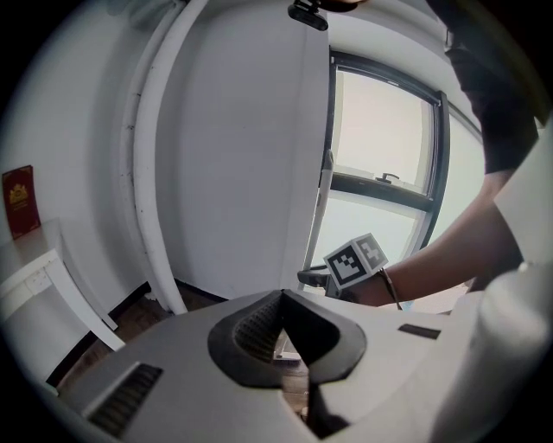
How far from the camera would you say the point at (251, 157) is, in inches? 18.5 in.
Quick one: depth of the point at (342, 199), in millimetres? 767 mm.
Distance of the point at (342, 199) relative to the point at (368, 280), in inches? 26.7 in.
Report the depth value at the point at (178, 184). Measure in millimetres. 576 mm.
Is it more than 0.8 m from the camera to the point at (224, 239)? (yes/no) No.
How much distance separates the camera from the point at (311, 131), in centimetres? 39.2 cm.
